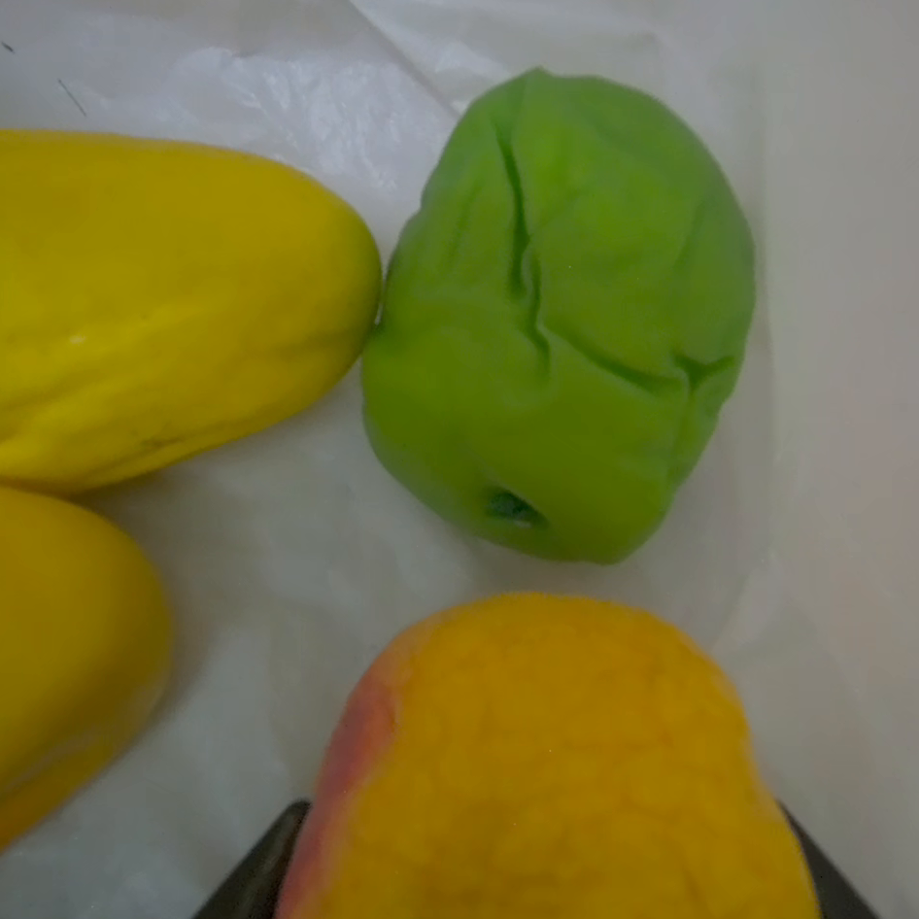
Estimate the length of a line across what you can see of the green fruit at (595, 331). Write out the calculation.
True size ≈ 5.9 cm
Edge pixels: (401, 236), (729, 397)
Apparent size = √((729 − 401)² + (397 − 236)²) = 365 px
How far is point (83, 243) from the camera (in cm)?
8.4
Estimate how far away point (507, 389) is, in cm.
9.7
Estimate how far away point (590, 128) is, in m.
0.096
